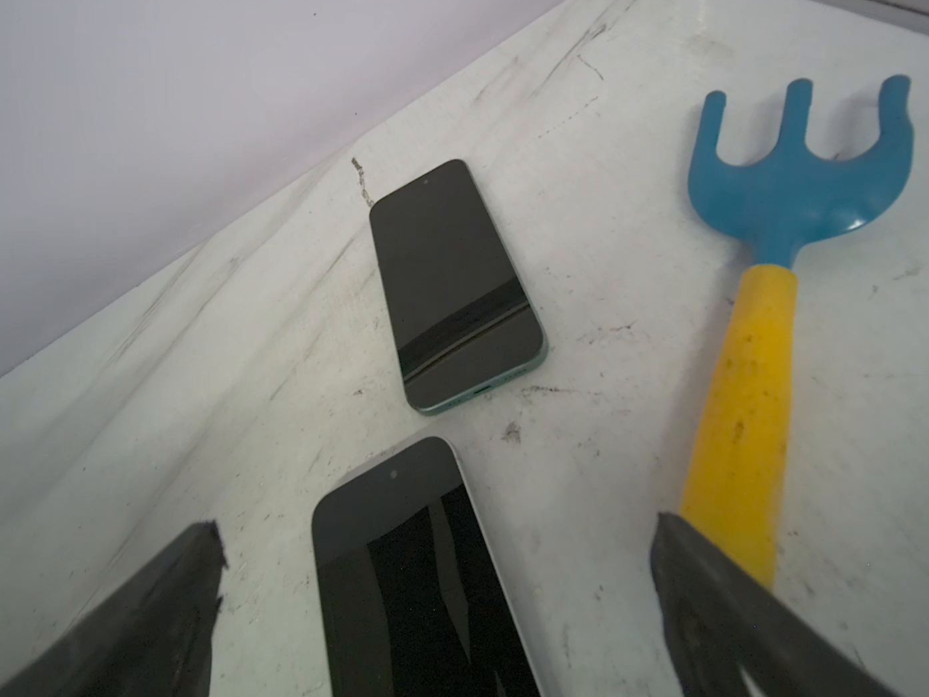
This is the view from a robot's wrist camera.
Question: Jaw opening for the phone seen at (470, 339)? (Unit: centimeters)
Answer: approximately 7.1 centimeters

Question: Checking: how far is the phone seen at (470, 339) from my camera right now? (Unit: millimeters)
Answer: approximately 217 millimeters

